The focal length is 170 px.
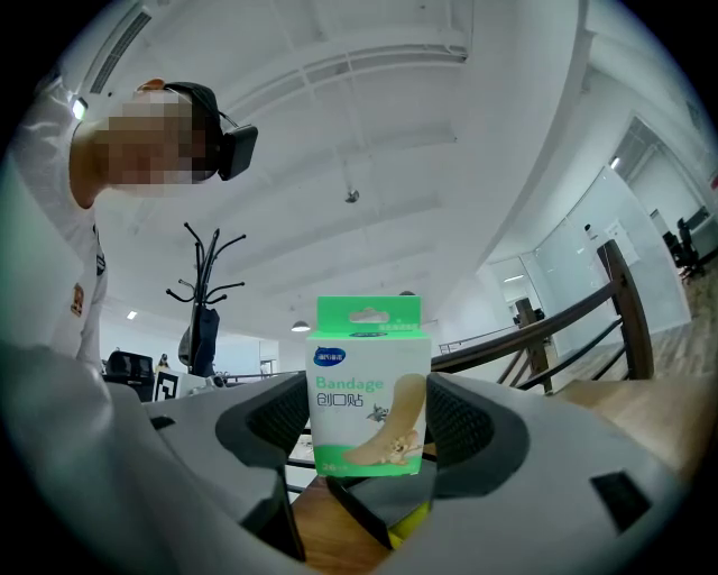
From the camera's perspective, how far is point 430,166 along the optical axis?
2.673 metres

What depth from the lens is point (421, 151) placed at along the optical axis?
2.374m

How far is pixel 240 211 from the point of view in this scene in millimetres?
2798

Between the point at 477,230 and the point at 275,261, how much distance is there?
4.830 metres

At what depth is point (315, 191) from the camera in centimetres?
285.2

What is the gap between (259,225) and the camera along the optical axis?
3241 mm

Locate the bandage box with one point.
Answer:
[369,386]

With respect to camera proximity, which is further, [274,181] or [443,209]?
[443,209]

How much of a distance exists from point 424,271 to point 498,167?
4.713 meters

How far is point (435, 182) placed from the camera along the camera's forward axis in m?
3.004

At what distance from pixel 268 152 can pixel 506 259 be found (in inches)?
211.63

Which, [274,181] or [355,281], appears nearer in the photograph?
[274,181]

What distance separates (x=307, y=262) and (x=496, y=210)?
449.4 centimetres

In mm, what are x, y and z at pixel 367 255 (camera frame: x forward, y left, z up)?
(4959, -155, 1030)

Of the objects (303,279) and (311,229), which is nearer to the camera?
(311,229)

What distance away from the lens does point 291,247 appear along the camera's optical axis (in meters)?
4.092

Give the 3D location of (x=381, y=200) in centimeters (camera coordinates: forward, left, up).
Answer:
(331.7, -41.7, 189.2)

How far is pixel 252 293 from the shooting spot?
17.552 ft
